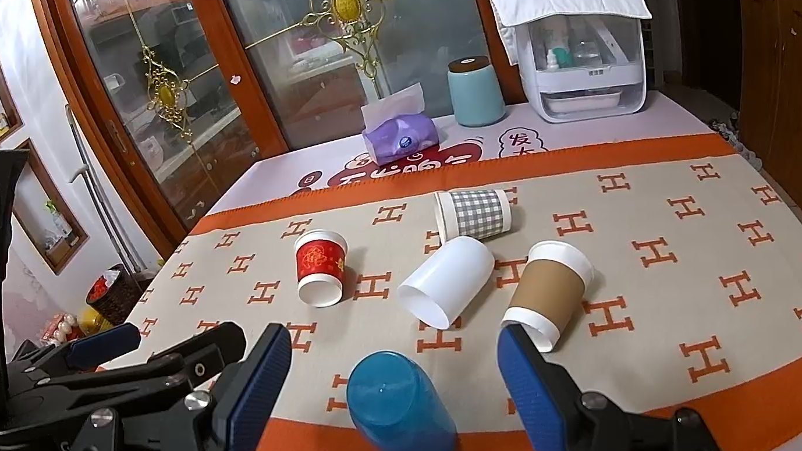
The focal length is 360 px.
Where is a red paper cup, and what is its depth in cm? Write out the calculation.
Pixel: (320, 252)
Endpoints: (321, 230), (321, 306)
Size in pixels = 306 - 230 = 76 px
True size ~ 9.8 cm
Depth = focal length * true size / size in pixels = 360 * 9.8 / 76 = 46.4 cm
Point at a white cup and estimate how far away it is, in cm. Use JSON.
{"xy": [449, 279], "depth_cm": 34.3}
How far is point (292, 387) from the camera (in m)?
0.35
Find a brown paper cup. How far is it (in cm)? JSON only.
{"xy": [556, 279], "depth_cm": 28.7}
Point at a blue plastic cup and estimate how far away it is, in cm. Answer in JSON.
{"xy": [397, 409], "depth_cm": 20.1}
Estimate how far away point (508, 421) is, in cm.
26.0
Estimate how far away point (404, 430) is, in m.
0.20
